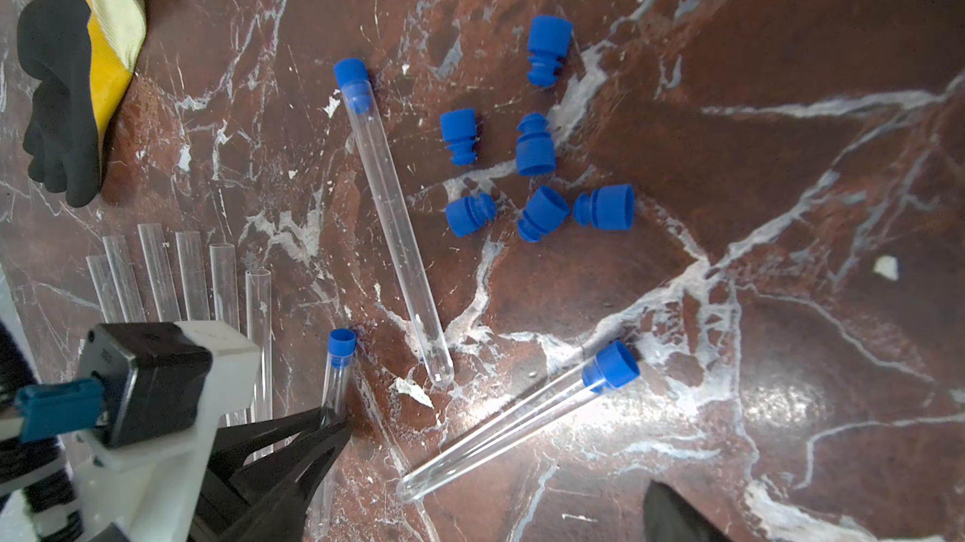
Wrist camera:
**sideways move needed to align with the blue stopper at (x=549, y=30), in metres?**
right 0.028 m

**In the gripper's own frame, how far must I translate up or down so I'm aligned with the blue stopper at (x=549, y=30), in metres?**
up 0.107 m

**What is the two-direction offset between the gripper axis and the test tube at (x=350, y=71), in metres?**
left 0.061 m, then up 0.097 m

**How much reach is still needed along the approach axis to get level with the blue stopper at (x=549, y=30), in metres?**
0.098 m

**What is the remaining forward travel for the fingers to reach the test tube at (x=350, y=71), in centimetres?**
14.2 cm

